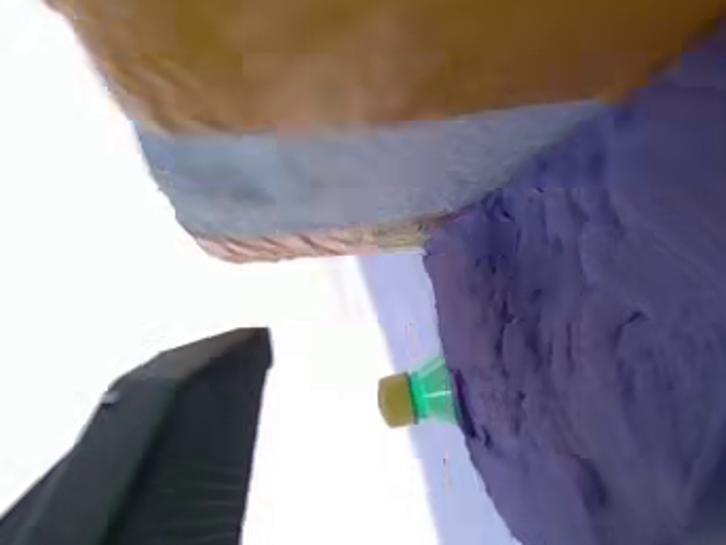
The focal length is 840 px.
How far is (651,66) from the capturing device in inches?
2.52

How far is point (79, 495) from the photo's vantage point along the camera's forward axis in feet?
0.221

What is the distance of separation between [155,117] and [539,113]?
33 millimetres

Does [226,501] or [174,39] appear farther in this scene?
[226,501]

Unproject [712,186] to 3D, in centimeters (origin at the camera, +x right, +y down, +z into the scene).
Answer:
(2.6, -0.6, 5.9)

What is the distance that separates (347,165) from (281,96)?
1.5cm

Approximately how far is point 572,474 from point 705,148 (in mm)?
40

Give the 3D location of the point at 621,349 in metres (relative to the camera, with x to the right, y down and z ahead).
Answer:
(0.023, 0.007, 0.073)

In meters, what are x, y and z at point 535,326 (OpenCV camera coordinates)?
(0.019, 0.006, 0.090)

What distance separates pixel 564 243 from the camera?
3.16 inches

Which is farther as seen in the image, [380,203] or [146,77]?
[380,203]

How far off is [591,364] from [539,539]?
0.032 m

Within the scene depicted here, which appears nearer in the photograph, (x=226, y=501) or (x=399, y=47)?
(x=399, y=47)

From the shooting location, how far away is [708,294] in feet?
0.199

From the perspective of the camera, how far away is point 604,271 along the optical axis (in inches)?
2.91

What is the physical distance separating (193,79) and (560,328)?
0.043 m

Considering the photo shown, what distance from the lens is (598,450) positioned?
79mm

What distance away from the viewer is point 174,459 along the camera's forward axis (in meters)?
0.074

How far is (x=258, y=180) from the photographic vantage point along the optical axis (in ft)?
0.277

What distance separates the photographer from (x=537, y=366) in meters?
0.091
